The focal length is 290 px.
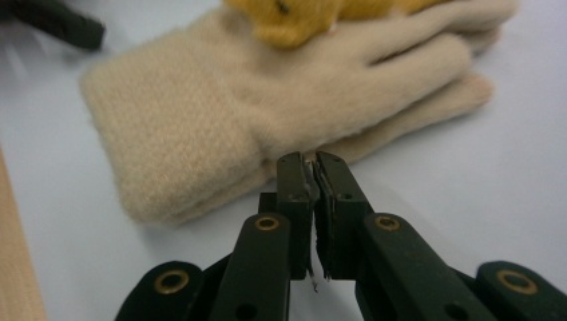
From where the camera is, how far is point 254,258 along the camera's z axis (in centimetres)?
5.8

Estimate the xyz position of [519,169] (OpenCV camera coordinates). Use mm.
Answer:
(100, 4, 122)

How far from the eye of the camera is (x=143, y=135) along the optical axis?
11.1 cm

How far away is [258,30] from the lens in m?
0.125

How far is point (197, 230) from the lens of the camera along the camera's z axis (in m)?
0.126

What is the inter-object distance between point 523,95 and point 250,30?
13.3cm

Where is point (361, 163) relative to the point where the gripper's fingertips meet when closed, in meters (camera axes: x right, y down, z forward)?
(0.027, -0.005, 0.019)

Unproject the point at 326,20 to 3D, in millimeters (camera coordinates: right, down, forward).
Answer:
(19, -60, 124)

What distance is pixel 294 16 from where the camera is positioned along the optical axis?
120mm

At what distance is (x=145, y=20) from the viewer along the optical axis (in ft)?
0.665

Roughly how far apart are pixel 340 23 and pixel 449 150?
0.075m

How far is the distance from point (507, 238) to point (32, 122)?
24.1 centimetres

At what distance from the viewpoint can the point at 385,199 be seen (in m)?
0.122

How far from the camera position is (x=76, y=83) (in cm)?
17.7

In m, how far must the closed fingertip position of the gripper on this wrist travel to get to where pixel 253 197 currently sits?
0.029

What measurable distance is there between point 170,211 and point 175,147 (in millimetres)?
25

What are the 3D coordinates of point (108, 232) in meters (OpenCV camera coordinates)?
(-0.078, 0.032, 0.129)

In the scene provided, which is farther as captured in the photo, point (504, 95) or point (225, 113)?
point (504, 95)

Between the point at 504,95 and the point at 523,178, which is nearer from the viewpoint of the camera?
the point at 523,178

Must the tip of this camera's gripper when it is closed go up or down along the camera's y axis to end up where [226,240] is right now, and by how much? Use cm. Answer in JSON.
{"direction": "down", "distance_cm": 2.7}

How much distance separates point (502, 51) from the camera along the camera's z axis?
154 millimetres

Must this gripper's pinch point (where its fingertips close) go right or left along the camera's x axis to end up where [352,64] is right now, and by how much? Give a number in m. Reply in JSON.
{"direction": "right", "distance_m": 0.020}

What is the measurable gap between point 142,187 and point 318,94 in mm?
76

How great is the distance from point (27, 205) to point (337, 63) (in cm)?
16.0

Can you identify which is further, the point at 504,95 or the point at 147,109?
the point at 504,95
